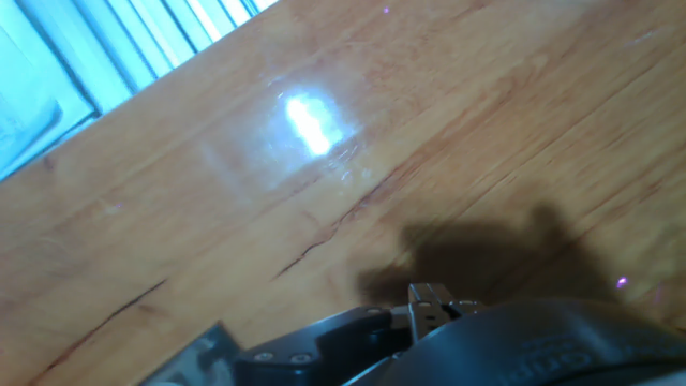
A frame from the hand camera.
Q: Tell me the distance from the viewpoint to the surface at (x=15, y=243).
A: 47.9 centimeters.
Q: Tell me the distance from the viewpoint to the surface at (x=163, y=306).
A: 48.5 centimeters.
Q: Tell me the distance from the viewpoint to the surface at (x=87, y=336).
A: 48.4 centimeters.
